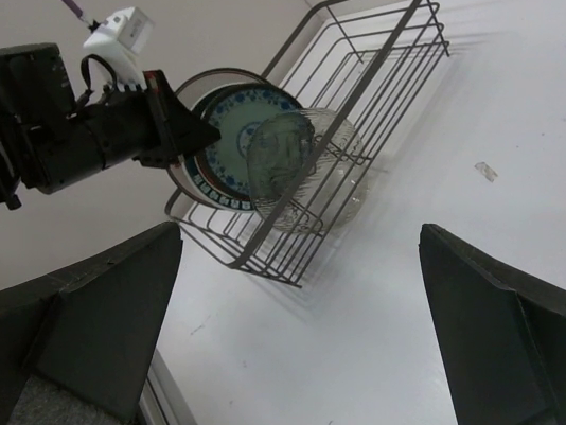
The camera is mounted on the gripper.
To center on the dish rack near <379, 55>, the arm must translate right.
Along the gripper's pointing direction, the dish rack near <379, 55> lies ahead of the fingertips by 31 cm.
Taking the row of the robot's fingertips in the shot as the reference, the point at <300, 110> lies above it.
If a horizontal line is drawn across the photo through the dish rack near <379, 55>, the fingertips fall below it.
